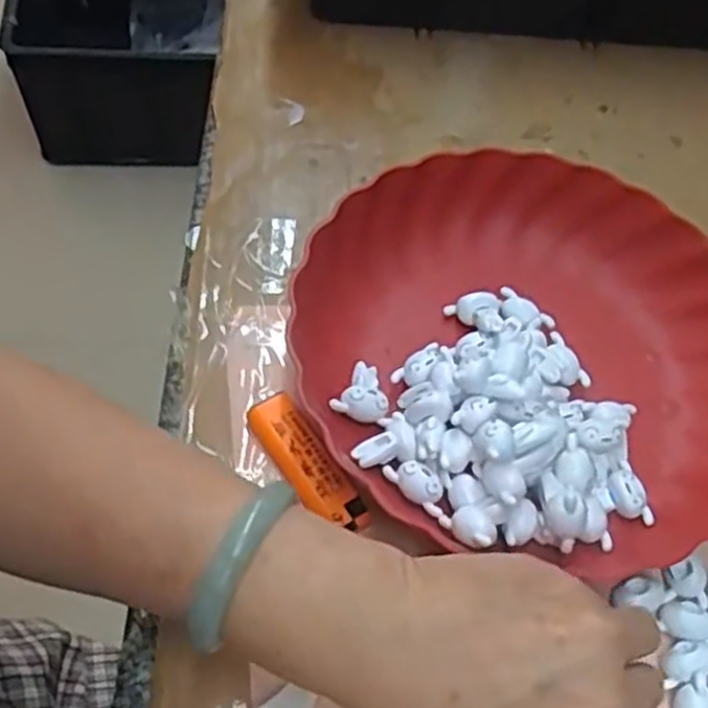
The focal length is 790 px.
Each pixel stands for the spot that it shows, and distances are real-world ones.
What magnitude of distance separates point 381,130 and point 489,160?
0.102 meters

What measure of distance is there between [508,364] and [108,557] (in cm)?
20.7

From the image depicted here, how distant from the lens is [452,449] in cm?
37.4

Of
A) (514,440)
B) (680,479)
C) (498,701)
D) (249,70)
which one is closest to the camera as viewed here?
(498,701)

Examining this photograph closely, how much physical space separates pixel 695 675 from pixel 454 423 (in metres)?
0.155

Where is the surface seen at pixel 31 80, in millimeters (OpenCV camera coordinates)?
(-549, -466, 1394)

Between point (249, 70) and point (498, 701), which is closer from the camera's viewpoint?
point (498, 701)

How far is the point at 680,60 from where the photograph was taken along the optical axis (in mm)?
619

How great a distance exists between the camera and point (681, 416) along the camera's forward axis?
1.390 feet

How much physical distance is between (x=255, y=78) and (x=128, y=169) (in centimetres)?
111.3

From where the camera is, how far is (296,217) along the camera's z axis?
0.488 m

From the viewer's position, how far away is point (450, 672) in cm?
25.7

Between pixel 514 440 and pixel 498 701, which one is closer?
pixel 498 701

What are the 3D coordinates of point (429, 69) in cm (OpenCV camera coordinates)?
(5.5, -20.5, 57.7)

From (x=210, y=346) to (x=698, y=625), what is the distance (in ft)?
0.911

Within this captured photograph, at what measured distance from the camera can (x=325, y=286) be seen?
0.413 metres

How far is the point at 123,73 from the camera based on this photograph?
1389mm

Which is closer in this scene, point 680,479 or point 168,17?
point 680,479

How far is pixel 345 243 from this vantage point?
0.427 m

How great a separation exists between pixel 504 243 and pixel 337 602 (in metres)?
0.281

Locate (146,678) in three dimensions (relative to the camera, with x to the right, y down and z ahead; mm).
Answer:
(-89, 139, 336)

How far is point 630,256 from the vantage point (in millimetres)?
459

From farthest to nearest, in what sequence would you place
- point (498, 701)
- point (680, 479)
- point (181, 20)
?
point (181, 20) → point (680, 479) → point (498, 701)
